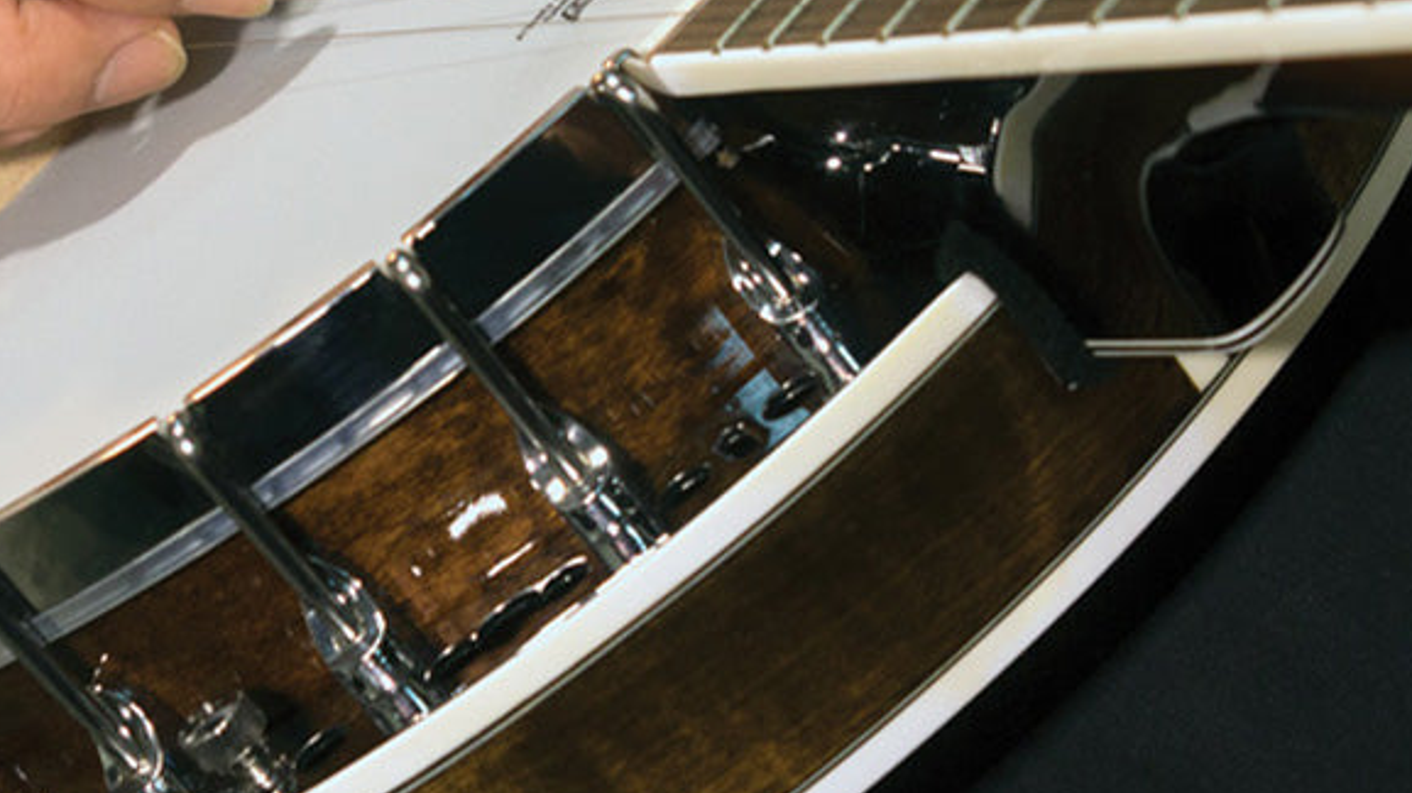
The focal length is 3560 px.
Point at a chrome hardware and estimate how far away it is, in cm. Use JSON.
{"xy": [742, 245], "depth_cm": 52.0}
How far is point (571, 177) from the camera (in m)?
0.507
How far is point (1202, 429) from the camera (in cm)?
56.1
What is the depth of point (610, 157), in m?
0.508
